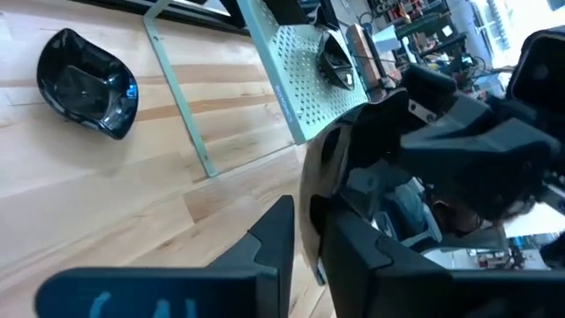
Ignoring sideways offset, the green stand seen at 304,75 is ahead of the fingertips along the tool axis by 0.268 m.
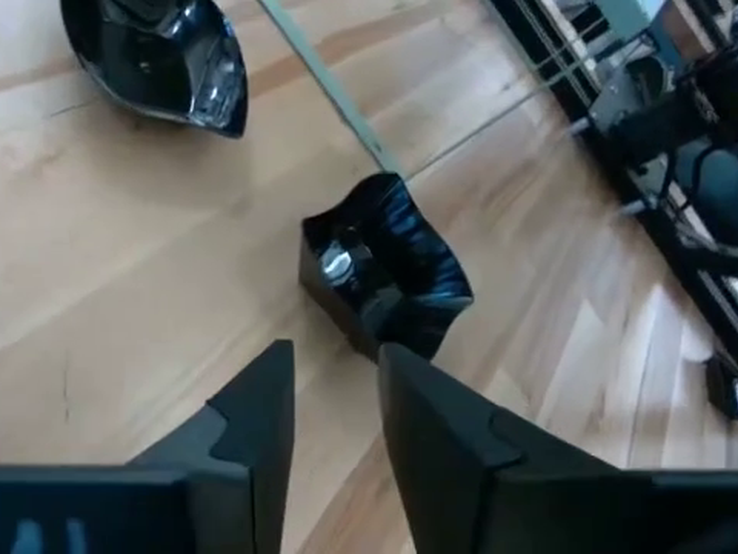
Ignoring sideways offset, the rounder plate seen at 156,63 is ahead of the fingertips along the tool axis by 0.153 m.
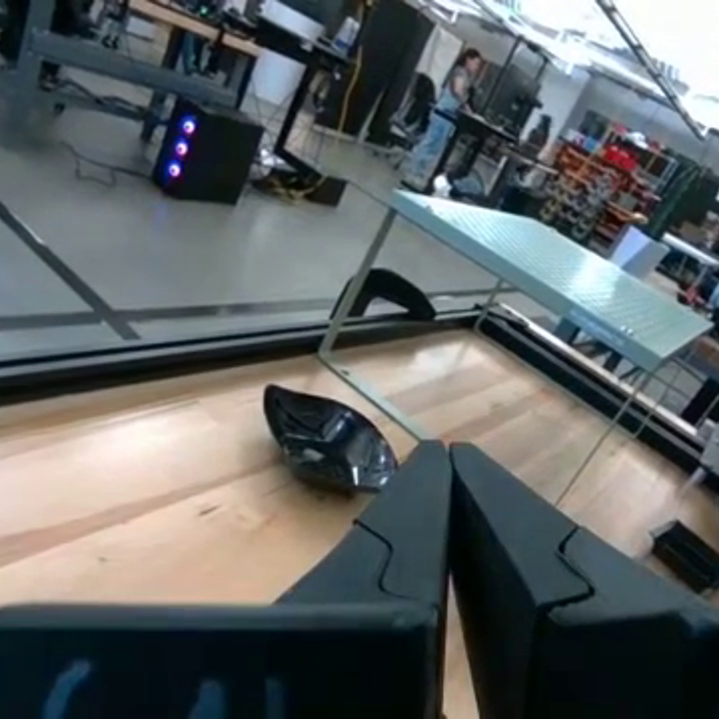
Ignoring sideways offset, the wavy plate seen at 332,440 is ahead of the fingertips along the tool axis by 0.277 m.
